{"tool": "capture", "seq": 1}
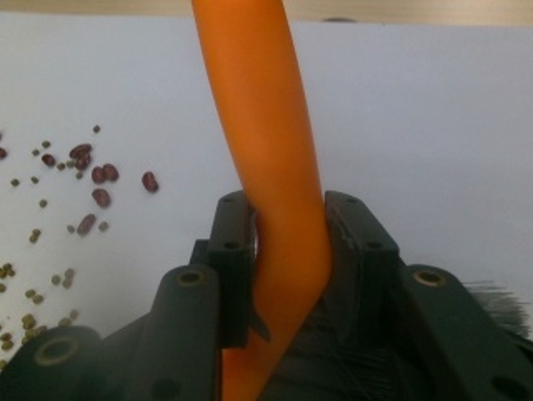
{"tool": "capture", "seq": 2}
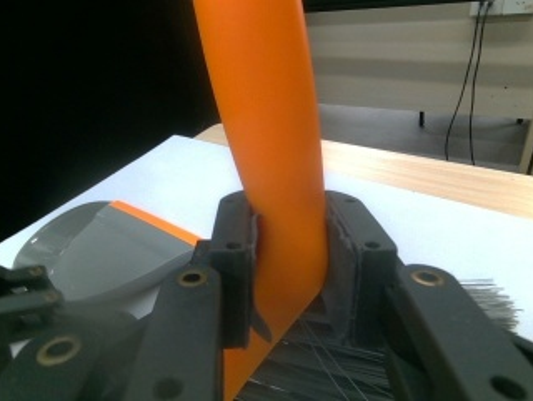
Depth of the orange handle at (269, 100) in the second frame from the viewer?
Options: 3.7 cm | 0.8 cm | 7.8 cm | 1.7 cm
7.8 cm

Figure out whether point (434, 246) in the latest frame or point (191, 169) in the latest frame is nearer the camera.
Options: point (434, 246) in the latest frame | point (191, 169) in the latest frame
point (434, 246) in the latest frame

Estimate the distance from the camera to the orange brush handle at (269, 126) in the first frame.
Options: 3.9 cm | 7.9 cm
7.9 cm

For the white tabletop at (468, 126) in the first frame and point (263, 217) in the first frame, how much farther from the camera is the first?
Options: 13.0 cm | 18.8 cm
13.0 cm

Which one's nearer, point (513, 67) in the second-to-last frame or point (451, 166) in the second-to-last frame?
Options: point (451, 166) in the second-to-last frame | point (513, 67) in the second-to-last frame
point (451, 166) in the second-to-last frame

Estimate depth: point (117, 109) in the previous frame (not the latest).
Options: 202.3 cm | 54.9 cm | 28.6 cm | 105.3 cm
28.6 cm

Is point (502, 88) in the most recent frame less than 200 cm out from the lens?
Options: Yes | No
Yes

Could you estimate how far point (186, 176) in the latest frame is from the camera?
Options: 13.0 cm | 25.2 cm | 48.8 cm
48.8 cm

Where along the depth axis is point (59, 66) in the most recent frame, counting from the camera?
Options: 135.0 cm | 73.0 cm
73.0 cm

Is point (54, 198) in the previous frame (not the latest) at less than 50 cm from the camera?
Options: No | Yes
Yes

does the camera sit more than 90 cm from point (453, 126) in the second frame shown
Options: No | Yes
Yes

